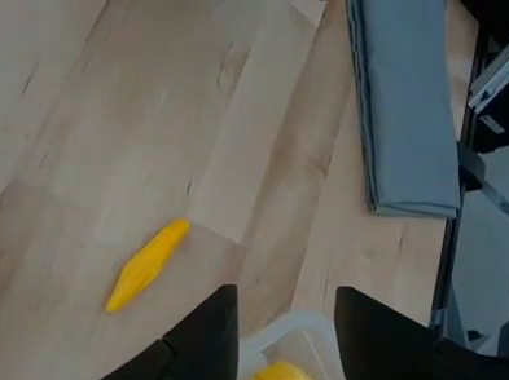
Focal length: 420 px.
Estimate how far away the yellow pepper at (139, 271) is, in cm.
23.2
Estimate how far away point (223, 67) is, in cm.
28.1
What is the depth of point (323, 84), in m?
0.329
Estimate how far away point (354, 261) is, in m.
0.326
